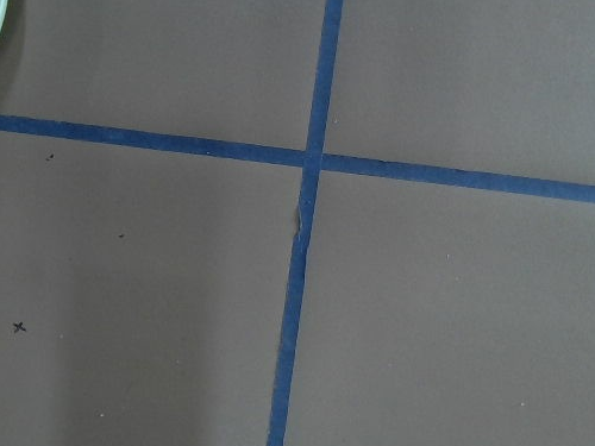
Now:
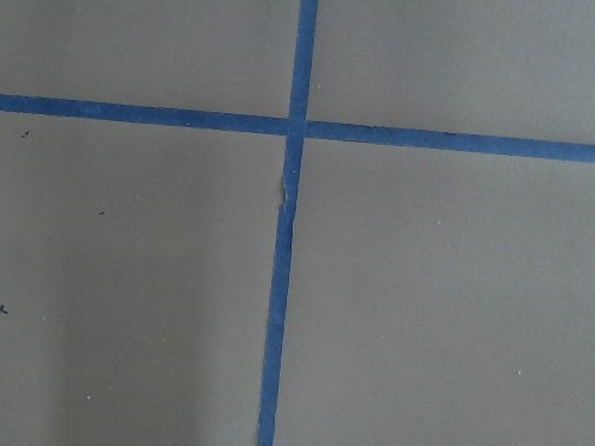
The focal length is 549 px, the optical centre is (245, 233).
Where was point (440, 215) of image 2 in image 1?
[450, 250]
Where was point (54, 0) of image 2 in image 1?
[82, 29]
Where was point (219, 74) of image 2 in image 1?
[240, 106]
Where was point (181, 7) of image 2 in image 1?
[205, 40]
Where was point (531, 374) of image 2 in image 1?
[533, 406]
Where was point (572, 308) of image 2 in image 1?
[575, 344]
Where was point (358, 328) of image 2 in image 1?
[367, 357]
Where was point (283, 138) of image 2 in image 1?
[300, 169]
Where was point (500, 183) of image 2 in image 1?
[508, 220]
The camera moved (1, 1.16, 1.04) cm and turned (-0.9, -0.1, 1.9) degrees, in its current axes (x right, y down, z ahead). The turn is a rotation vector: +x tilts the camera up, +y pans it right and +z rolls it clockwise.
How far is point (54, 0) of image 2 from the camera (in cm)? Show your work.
Match in image 1: (82, 29)
Lens distortion: small
With the camera's turn undone = (82, 29) rotated by (0.9, 0.1, -1.9) degrees = (75, 25)
Disparity in y = 25 - 0 = 25 px
Pixels from centre = 25 - 233 = -208 px
Depth = (focal length × move down - pixels from centre × move ahead) / disparity = (549 × 1.16 - (-208) × 1.04) / 25 = (636.84 - (-216.32)) / 25 = 853.16 / 25 = 34.1 cm
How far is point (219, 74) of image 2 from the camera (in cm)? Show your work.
Match in image 1: (240, 106)
Lens distortion: small
With the camera's turn undone = (240, 106) rotated by (0.9, 0.1, -1.9) degrees = (237, 97)
Disparity in y = 97 - 74 = 23 px
Pixels from centre = 97 - 233 = -136 px
Depth = (focal length × move down - pixels from centre × move ahead) / disparity = (549 × 1.16 - (-136) × 1.04) / 23 = (636.84 - (-141.44)) / 23 = 778.28 / 23 = 33.8 cm
